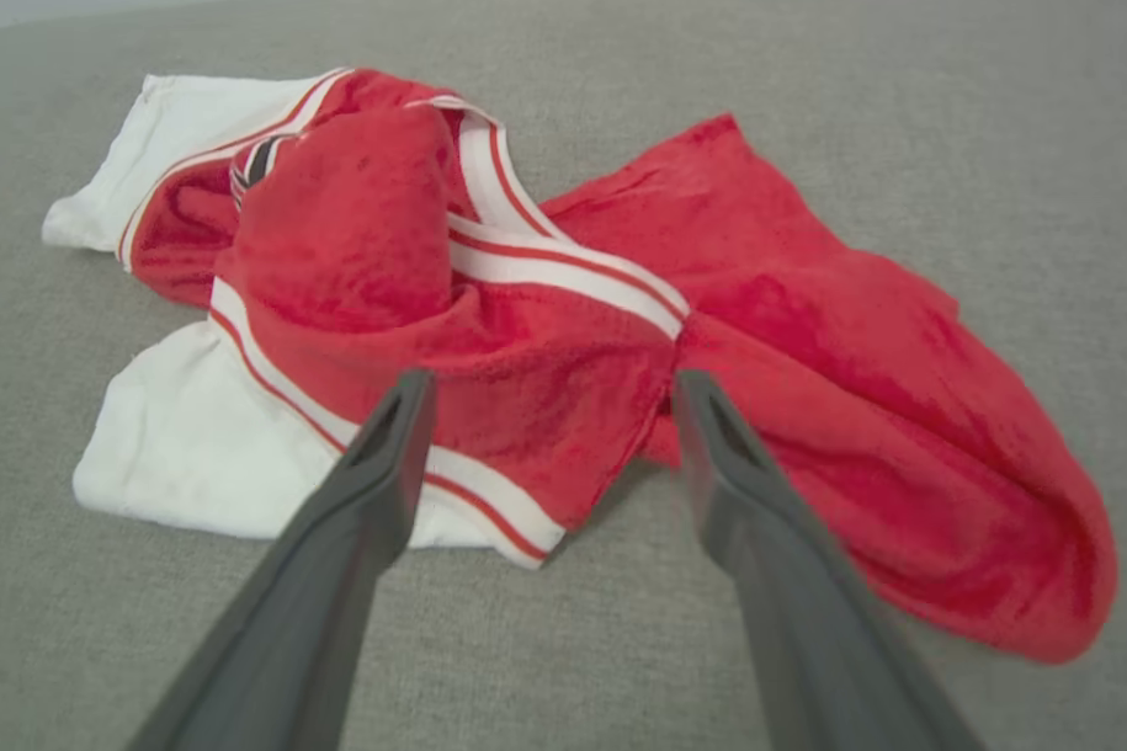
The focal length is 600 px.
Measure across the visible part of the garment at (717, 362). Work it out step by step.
True size: about 30.4 cm
Edges: (130, 271), (1042, 413)
Size in the image = sqrt((1042 - 130)^2 + (413 - 271)^2) = 923 px
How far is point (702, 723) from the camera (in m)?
0.154
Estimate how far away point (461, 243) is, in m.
0.172
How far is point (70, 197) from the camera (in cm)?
29.1
